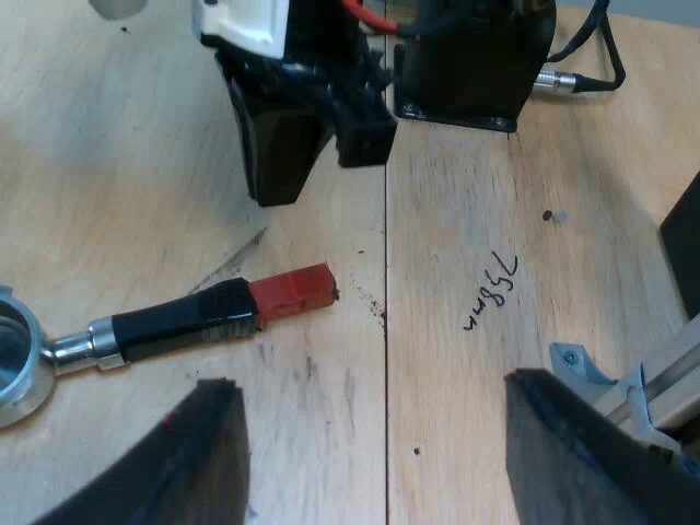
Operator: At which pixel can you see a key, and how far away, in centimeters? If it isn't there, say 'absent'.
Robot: absent
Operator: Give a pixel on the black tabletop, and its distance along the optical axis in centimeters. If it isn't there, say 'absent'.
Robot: absent
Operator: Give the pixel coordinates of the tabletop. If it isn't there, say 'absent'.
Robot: (459, 416)
